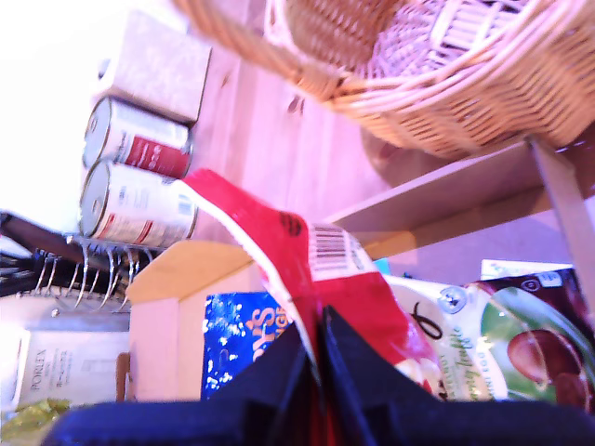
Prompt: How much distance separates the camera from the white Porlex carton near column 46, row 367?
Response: 51.0 centimeters

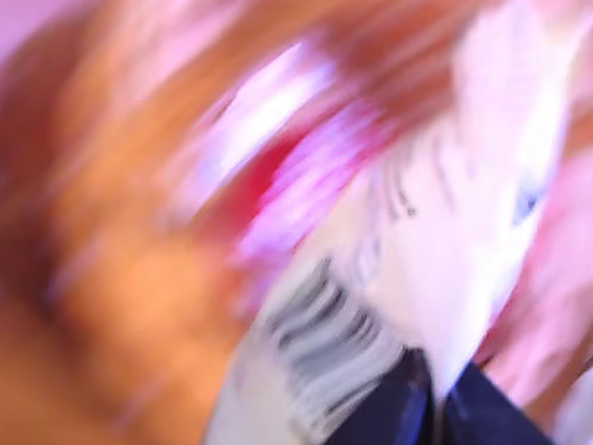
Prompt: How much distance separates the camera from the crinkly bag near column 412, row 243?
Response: 13.4 centimeters

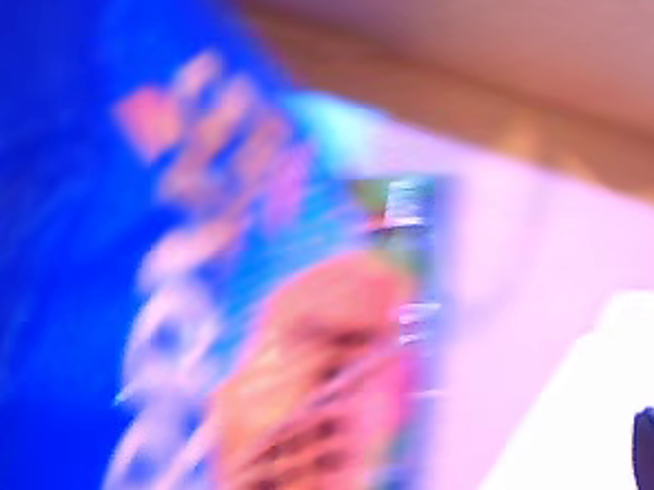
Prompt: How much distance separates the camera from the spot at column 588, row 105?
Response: 22.8 centimeters

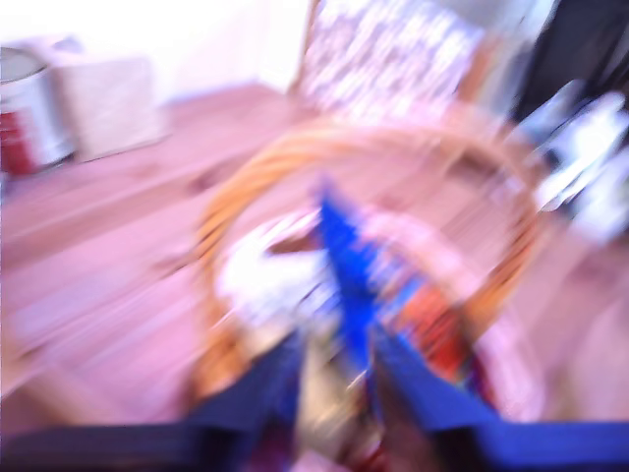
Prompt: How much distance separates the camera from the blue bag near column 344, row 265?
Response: 22.6 centimeters

